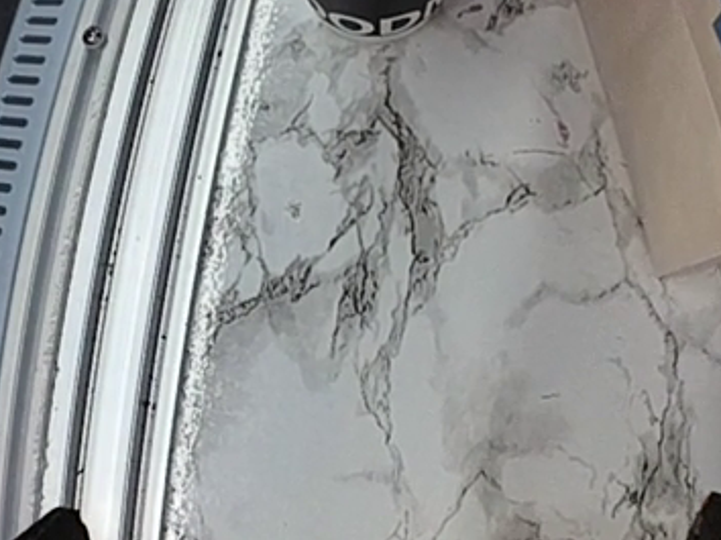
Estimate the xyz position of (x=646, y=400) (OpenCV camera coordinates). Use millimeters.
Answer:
(119, 56, 276)

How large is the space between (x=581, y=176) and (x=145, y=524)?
0.24 metres

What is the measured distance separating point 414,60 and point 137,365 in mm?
179

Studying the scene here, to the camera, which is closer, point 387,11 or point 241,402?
point 387,11

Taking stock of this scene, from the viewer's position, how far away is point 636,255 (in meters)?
0.28

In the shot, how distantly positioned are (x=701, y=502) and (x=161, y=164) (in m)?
0.28

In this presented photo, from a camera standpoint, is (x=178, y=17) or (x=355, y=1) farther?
(x=178, y=17)

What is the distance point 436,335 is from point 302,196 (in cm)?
8.0

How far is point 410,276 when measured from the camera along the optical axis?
286 mm

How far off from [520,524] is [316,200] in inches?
6.25

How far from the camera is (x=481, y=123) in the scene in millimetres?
294

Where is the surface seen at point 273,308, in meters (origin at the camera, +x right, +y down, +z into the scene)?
(-0.035, 0.016, 0.287)

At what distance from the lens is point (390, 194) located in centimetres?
29.1

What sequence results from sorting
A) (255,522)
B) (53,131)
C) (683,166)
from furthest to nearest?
(53,131)
(255,522)
(683,166)

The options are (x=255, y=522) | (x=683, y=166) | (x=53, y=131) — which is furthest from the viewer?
(x=53, y=131)

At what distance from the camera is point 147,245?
295 mm

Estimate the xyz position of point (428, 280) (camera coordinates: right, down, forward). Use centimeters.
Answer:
(2.8, 0.4, 28.6)

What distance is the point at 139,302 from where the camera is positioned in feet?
0.96

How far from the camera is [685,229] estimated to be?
24.5cm

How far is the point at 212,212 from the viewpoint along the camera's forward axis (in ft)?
0.96

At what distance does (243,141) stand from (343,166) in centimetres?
4.5

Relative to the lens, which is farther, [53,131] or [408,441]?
[53,131]

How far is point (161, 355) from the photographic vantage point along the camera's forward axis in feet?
0.94
